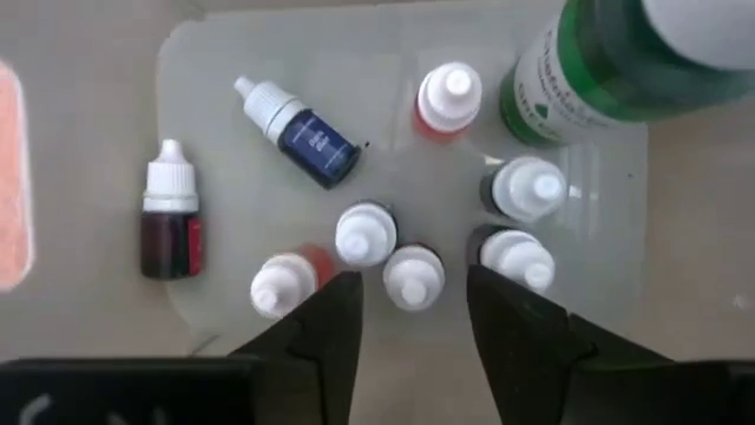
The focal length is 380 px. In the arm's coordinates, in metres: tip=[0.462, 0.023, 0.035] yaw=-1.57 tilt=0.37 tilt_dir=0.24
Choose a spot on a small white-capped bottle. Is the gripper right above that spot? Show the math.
Small white-capped bottle: pixel (413, 272)
Where the gripper would land: (417, 278)
Gap right in the picture: about -0.001 m
Gap up in the picture: about 0.003 m
Picture right, in the arm's axes = (cos(yaw), sin(yaw)) = (cos(-1.57), sin(-1.57)) = (0.001, -1.000)
Picture up, in the arm's axes = (-sin(yaw), cos(yaw)) = (1.000, 0.001)
Move = gap right * picture right + gap up * picture up = -0.001 * (0.001, -1.000) + 0.003 * (1.000, 0.001) = (0.003, 0.001) m
New position = tip + move = (0.462, 0.023) + (0.003, 0.001) = (0.465, 0.024) m
Distance to move = sqrt(0.003^2 + 0.001^2) = 0.003 m
Lined up (within 0.02 m)? 0.003 < 0.02, so yes
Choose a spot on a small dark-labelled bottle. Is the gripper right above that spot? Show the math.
Small dark-labelled bottle: pixel (171, 223)
Where the gripper would land: (417, 278)
Gap right in the picture: about -0.084 m
Gap up in the picture: about 0.015 m
Picture right, in the arm's axes = (cos(yaw), sin(yaw)) = (cos(-1.57), sin(-1.57)) = (0.001, -1.000)
Picture up, in the arm's axes = (-sin(yaw), cos(yaw)) = (1.000, 0.001)
Move = gap right * picture right + gap up * picture up = -0.084 * (0.001, -1.000) + 0.015 * (1.000, 0.001) = (0.015, 0.084) m
New position = tip + move = (0.462, 0.023) + (0.015, 0.084) = (0.477, 0.107) m
Distance to move = sqrt(0.015^2 + 0.084^2) = 0.085 m
Lined up (within 0.02 m)? 0.085 >= 0.02, so no
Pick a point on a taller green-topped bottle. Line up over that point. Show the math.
Taller green-topped bottle: pixel (632, 60)
Where the gripper would land: (417, 278)
Gap right in the picture: about 0.036 m
Gap up in the picture: about 0.044 m
Picture right, in the arm's axes = (cos(yaw), sin(yaw)) = (cos(-1.57), sin(-1.57)) = (0.001, -1.000)
Picture up, in the arm's axes = (-sin(yaw), cos(yaw)) = (1.000, 0.001)
Move = gap right * picture right + gap up * picture up = 0.036 * (0.001, -1.000) + 0.044 * (1.000, 0.001) = (0.044, -0.036) m
New position = tip + move = (0.462, 0.023) + (0.044, -0.036) = (0.506, -0.013) m
Distance to move = sqrt(0.044^2 + (-0.036)^2) = 0.057 m
Already lined up (within 0.02 m)? 0.057 >= 0.02, so no
